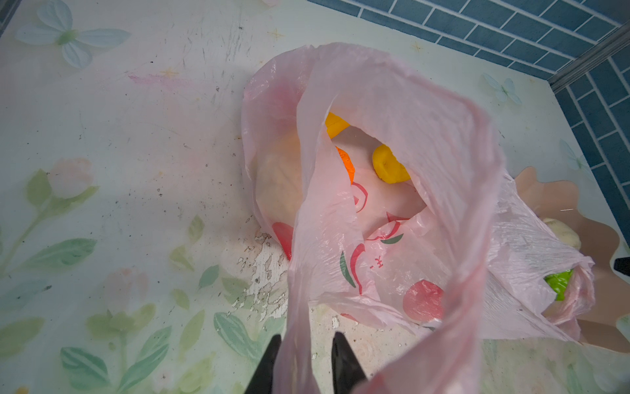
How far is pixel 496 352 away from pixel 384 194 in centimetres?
26.2

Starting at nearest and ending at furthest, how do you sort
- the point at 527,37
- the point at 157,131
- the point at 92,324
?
1. the point at 92,324
2. the point at 157,131
3. the point at 527,37

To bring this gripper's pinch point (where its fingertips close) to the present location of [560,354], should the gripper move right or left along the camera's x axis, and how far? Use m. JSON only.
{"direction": "right", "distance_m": 0.401}

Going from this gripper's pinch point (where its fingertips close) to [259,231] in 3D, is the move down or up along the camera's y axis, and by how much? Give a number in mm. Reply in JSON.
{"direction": "up", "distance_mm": 31}

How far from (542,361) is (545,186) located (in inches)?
10.04

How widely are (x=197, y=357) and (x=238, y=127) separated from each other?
269mm

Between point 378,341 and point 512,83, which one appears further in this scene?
point 512,83

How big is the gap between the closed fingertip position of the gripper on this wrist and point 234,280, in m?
0.180

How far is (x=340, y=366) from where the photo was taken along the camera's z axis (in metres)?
0.075

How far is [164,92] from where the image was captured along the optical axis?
30.6 cm

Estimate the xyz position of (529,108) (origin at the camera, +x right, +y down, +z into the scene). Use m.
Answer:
(0.559, -0.251, 0.555)

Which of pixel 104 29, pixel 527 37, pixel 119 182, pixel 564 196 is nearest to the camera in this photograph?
pixel 119 182

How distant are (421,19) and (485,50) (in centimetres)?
21.6

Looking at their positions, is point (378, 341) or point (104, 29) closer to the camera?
point (378, 341)

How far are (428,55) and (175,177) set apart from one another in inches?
22.91

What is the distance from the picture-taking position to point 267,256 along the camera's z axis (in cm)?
27.1

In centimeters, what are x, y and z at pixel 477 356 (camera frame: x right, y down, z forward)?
(23.8, 18.2, 30.6)

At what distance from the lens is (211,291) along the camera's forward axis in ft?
0.802

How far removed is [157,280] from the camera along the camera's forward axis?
0.771ft

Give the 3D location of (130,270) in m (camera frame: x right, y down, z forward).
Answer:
(-0.185, 0.054, 0.231)

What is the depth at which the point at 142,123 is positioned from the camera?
284 mm

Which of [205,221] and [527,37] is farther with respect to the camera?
[527,37]

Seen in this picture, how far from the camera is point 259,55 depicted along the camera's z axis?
1.226ft

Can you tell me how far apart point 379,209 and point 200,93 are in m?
0.307

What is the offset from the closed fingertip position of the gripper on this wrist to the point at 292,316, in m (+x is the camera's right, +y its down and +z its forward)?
(-0.006, -0.007, 0.010)

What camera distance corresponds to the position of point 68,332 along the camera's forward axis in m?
0.204

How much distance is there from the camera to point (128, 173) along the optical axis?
0.260 metres
